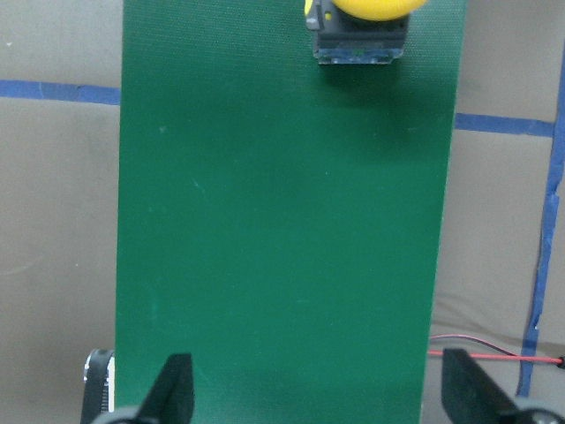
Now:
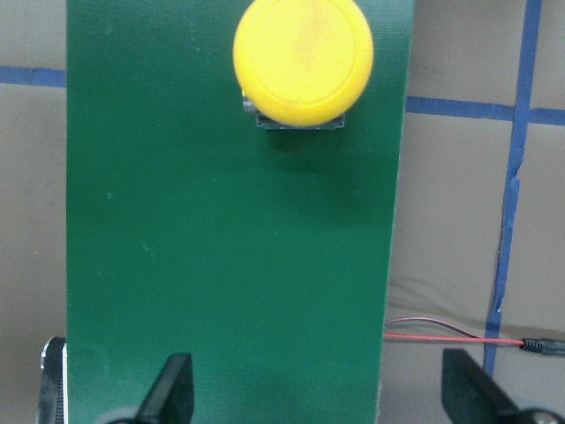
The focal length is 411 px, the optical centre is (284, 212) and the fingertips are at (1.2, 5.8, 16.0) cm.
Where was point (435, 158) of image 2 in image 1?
[476, 174]
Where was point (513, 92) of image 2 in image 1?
[553, 107]
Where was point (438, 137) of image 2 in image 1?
[479, 153]
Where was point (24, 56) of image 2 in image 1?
[69, 73]
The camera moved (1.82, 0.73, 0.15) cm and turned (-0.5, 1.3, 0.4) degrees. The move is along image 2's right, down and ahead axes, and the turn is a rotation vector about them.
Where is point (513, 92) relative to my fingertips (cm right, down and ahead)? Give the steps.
Same point in image 1: (553, 107)
Lens distortion: small
Without the rotation = (553, 107) rotated by (0.5, -1.3, -0.4) degrees = (540, 103)
Parallax in x = 540 − 513 = 27 px
Pixels from centre = 540 − 284 = 256 px
Depth = (focal length × move right − pixels from centre × move ahead) ÷ parallax = (411 × 1.82 − 256 × 0.15) ÷ 27 = (748.02 − 38.4) ÷ 27 = 709.62 ÷ 27 = 26.3 cm
Right of the camera = (x − centre x) × depth ÷ focal length = (513 − 284) × 26.3 ÷ 411 = 14.7 cm
Down from the camera = (y − centre y) × depth ÷ focal length = (92 − 212) × 26.3 ÷ 411 = -7.7 cm
Offset = (right, down, depth) − fingertips = (14.7, -7.7, 26.3) − (1.2, 5.8, 16.0) = (13.5, -13.5, 10.3) cm
Between the fingers? no
